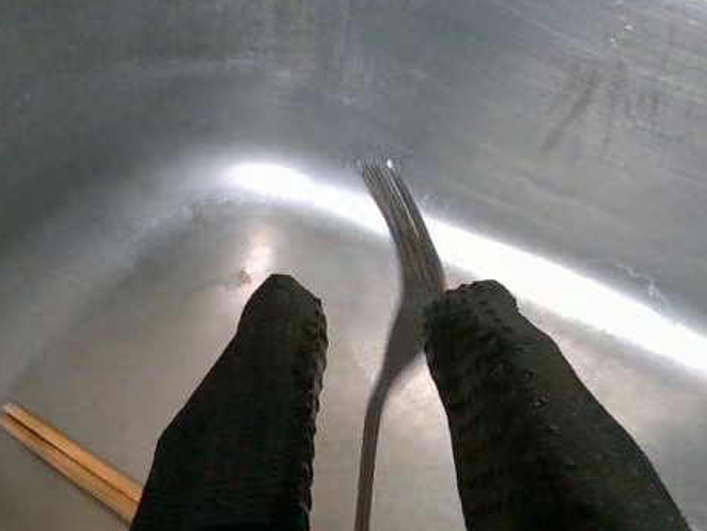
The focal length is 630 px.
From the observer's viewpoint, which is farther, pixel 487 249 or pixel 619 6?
pixel 487 249

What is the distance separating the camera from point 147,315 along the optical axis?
0.968 feet

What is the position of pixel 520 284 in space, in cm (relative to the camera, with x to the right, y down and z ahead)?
(8.7, 1.0, 32.5)

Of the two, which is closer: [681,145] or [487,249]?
[681,145]

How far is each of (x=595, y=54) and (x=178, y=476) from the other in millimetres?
255

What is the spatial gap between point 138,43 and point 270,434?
0.256m

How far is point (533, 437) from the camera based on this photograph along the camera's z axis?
6.7cm

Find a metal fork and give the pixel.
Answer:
(416, 286)

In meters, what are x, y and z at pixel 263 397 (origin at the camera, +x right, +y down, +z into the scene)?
(-0.010, 0.015, 0.070)

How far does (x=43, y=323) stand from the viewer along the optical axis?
0.900 ft

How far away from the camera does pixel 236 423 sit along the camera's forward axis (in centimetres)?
6.7

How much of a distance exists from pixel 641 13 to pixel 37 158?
10.11 inches

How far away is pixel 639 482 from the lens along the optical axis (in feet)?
0.205

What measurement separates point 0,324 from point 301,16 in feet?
0.632

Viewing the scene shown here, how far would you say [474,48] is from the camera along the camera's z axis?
0.275 metres

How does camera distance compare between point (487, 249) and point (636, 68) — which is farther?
point (487, 249)

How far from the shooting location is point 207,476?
0.204 ft

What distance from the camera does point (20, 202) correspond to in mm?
262
